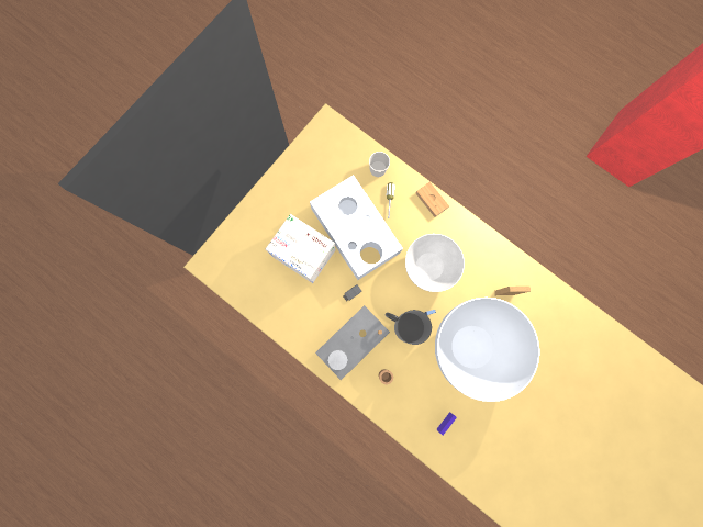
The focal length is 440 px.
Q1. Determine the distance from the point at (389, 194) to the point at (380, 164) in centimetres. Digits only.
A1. 9.1

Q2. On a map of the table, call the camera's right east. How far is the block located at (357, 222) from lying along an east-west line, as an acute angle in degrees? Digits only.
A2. 57

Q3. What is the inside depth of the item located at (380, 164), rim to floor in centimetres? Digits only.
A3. 4.8

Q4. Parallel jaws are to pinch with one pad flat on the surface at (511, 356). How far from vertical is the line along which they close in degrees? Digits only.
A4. 52

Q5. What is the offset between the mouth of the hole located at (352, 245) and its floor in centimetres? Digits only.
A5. 1.9

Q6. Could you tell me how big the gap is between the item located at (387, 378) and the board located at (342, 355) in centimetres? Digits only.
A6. 5.0

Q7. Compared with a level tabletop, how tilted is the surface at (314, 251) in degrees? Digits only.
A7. 0

